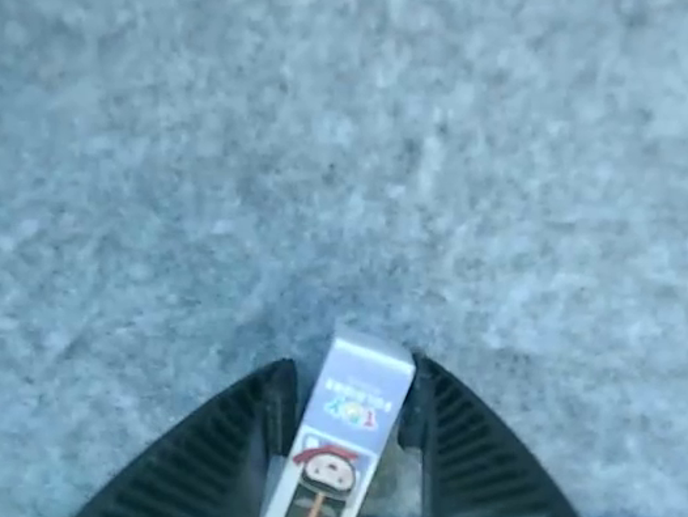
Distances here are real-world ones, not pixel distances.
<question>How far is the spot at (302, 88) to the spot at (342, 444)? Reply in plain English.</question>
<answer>The Euclidean distance from the spot at (302, 88) to the spot at (342, 444) measures 65 millimeters.</answer>
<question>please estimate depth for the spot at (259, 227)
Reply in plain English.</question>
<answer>Seen from the camera, the spot at (259, 227) lies at a depth of 113 millimeters.</answer>
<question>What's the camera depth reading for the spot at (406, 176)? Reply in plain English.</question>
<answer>The depth of the spot at (406, 176) is 108 millimeters.</answer>
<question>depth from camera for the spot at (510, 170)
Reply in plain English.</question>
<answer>The spot at (510, 170) has a depth from the camera of 107 millimeters.</answer>
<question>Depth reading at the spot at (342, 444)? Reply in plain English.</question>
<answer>In camera coordinates, the spot at (342, 444) has a depth of 109 millimeters.</answer>
